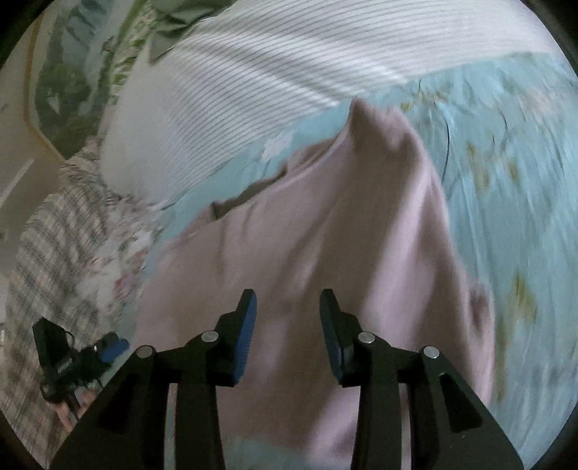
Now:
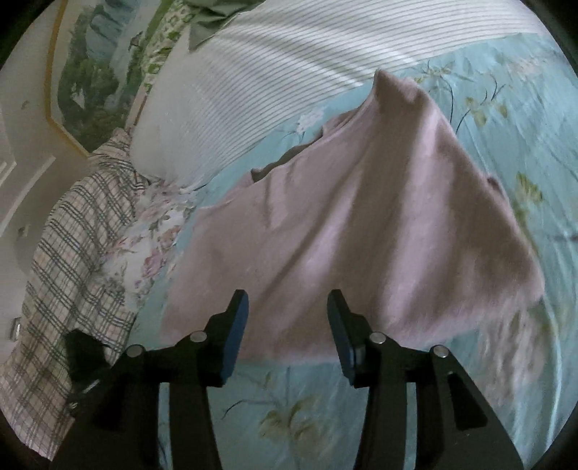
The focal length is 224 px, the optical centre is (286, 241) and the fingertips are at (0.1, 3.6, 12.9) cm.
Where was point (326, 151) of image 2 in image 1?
[288, 197]
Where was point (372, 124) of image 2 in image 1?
[344, 168]
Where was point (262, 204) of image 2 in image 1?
[217, 254]
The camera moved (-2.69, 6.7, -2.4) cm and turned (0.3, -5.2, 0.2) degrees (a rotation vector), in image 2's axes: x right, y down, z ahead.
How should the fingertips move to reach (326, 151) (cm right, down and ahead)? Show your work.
Match in image 1: (288, 197)
Lens distortion: too large to triangulate
Estimated depth ≈ 25.6 cm
Right of the camera ≈ 4.8 cm
Down from the camera ≈ -11.1 cm
Offset = (right, down, depth) - fingertips = (4.8, -11.1, 25.6) - (0.1, 3.6, 12.9) = (4.7, -14.7, 12.7) cm
Between the fingers? no
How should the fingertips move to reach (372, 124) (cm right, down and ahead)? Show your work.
Match in image 1: (344, 168)
Lens distortion: too large to triangulate
Estimated depth ≈ 21.8 cm
Right of the camera ≈ 9.8 cm
Down from the camera ≈ -13.5 cm
Offset = (right, down, depth) - fingertips = (9.8, -13.5, 21.8) - (0.1, 3.6, 12.9) = (9.7, -17.1, 8.9) cm
Between the fingers? no
